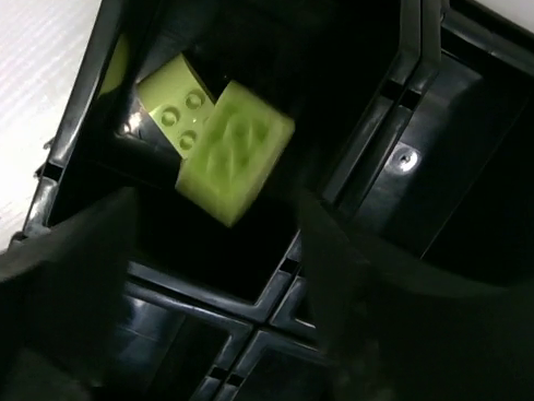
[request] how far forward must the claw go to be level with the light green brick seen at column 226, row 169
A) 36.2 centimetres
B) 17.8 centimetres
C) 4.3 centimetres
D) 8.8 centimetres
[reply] C
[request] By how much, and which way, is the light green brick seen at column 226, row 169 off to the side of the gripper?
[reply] 0.3 centimetres right
